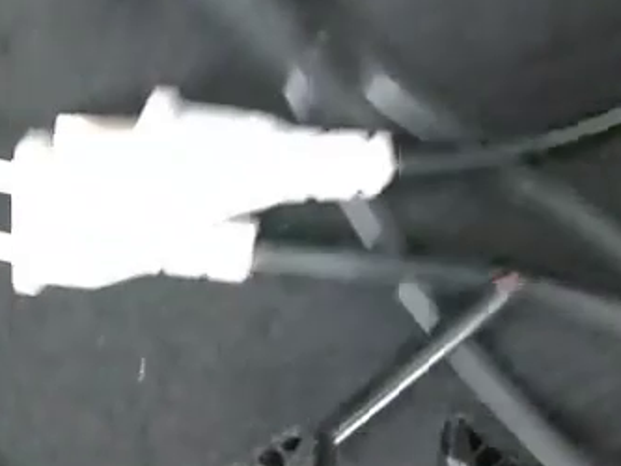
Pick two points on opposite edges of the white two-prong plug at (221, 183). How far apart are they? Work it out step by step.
Actual size ≈ 6.1 cm
Edges: (11, 197), (395, 172)
Size in pixels = √((395 - 11)² + (197 - 172)²) = 385 px
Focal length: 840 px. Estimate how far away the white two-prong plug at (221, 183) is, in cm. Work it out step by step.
Depth = focal length × actual size / size in pixels = 840 × 6.1 / 385 = 13.3 cm
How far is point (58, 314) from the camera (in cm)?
15.5
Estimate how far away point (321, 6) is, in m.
0.128
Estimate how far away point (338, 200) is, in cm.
14.0
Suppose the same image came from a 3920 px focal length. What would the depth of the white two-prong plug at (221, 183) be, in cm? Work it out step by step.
Depth = focal length × actual size / size in pixels = 3920 × 6.1 / 385 = 62.1 cm
